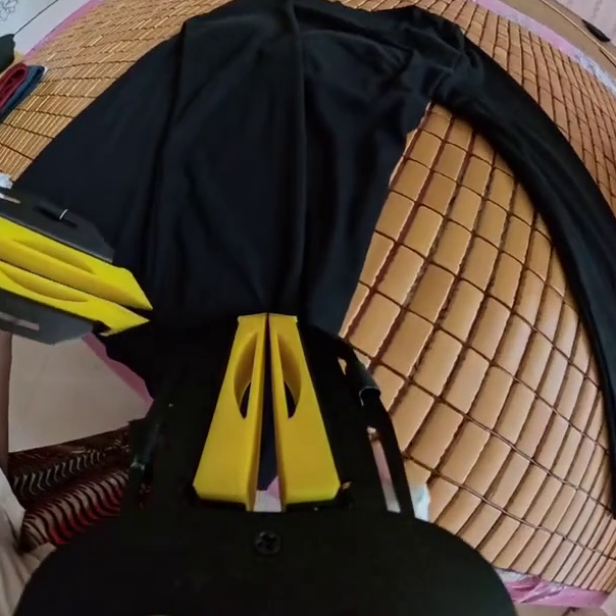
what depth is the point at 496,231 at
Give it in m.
0.187 metres.
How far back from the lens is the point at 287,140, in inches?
7.7 inches.
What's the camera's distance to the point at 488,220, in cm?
18.9 centimetres.
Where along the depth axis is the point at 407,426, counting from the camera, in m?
0.160 metres.
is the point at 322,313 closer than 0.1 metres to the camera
No.
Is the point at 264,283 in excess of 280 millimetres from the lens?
No.
